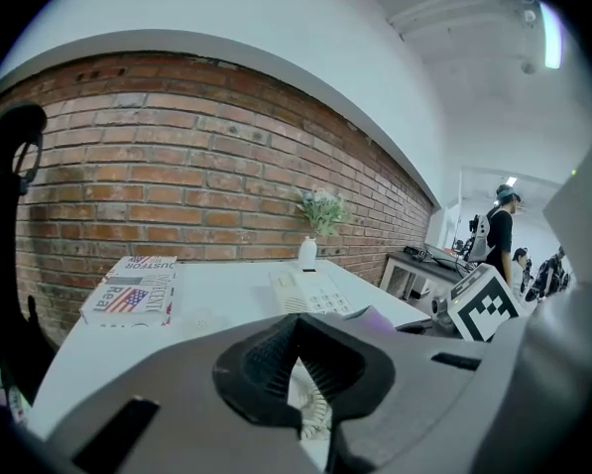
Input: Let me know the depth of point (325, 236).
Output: approx. 71.9 cm
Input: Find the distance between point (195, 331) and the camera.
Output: approx. 20.3 cm
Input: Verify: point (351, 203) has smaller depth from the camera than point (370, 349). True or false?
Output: false
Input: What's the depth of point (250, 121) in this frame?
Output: approx. 42.5 cm
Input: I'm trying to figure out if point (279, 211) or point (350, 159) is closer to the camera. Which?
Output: point (279, 211)
